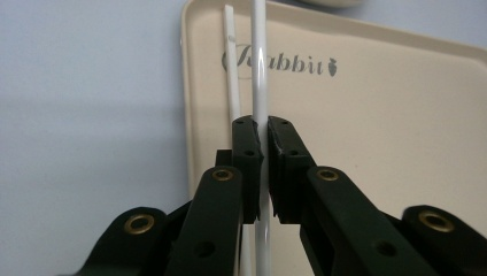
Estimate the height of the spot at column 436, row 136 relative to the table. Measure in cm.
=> 0.0 centimeters
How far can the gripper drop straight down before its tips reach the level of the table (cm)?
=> 4.4 centimeters
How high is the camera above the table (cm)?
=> 13.9 centimeters
